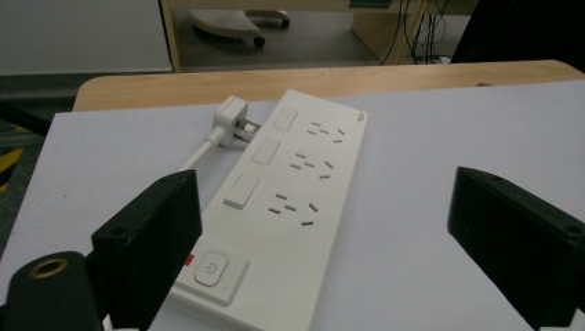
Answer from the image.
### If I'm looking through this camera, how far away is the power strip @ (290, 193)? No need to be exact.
Approx. 21 cm

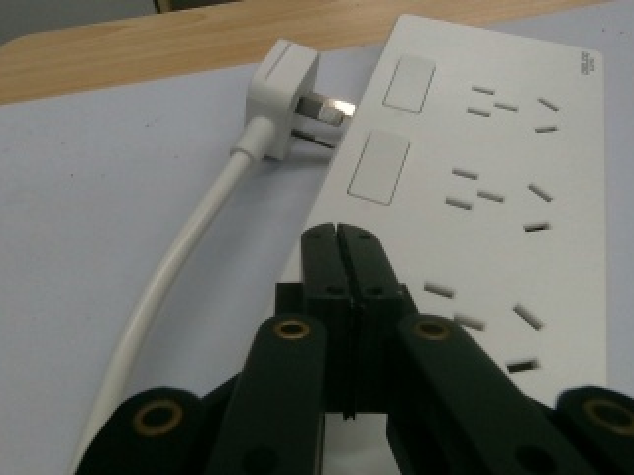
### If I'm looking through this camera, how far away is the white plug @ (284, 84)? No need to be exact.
Approx. 15 cm

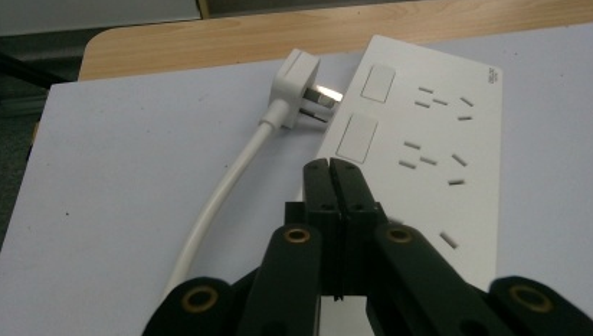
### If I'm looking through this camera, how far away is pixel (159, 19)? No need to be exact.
Approx. 114 cm

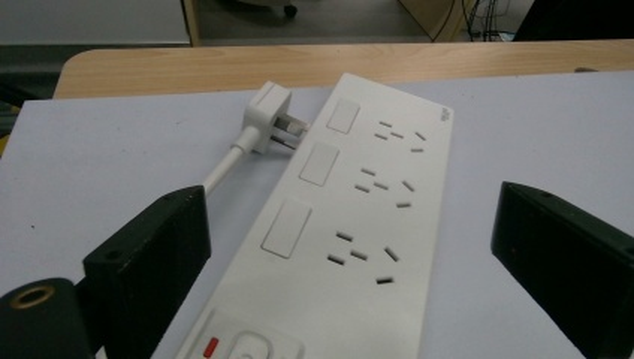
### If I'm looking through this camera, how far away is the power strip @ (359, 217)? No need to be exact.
Approx. 16 cm

